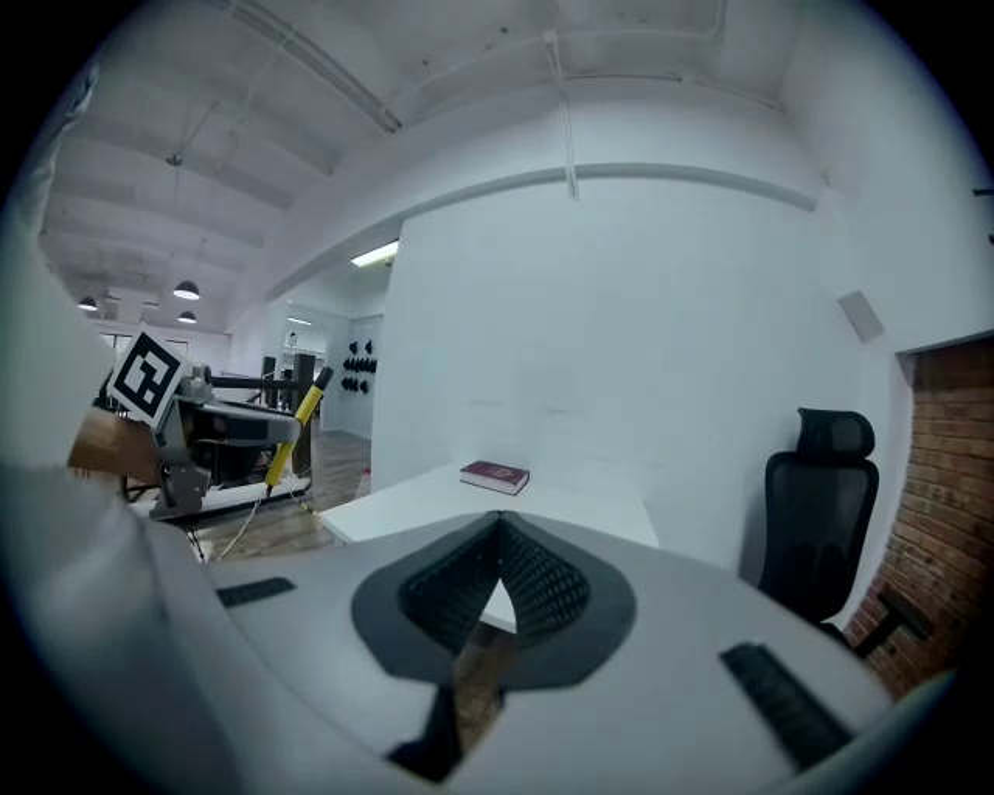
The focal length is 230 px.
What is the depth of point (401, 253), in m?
1.244
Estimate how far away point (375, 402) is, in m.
1.263
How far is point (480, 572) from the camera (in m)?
0.089
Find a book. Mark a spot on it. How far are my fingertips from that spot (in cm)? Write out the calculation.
Where the fingertips would meet: pixel (486, 506), depth ≈ 10.7 cm
Book: pixel (491, 475), depth ≈ 81.3 cm
Ahead = object depth - fingertip depth = 81.3 - 10.7 = 70.6 cm
Right of the fingertips ≈ -2.6 cm
Down from the fingertips ≈ 23.2 cm
Total distance = sqrt(ahead^2 + right^2 + down^2) = sqrt(70.6^2 + (-2.6)^2 + 23.2^2) = 74.4 cm
